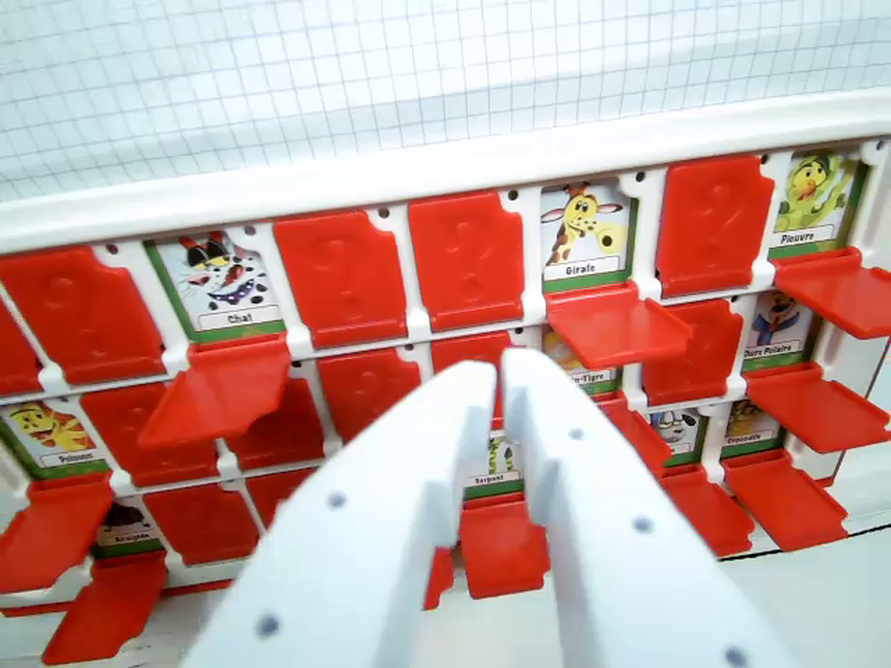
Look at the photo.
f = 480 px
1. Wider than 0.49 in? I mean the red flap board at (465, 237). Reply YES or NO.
YES
